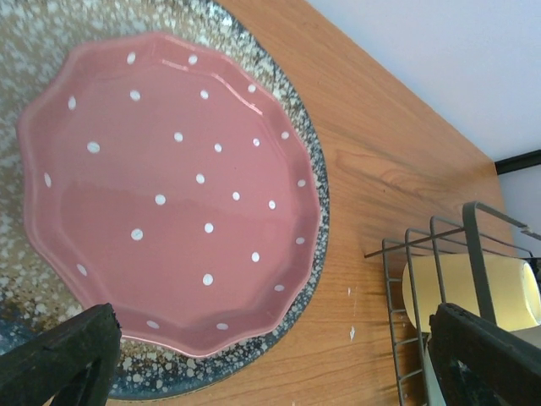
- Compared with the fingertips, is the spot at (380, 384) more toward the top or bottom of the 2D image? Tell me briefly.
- The spot at (380, 384) is nearer the bottom of the 2D image than the fingertips.
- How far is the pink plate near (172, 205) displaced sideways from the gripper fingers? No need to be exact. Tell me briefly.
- Roughly 6 centimetres left for the pink plate.
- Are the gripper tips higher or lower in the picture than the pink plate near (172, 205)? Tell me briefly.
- In the picture, the gripper tips appear lower than the pink plate near (172, 205).
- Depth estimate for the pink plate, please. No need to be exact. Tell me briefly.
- Maybe 20 centimetres.
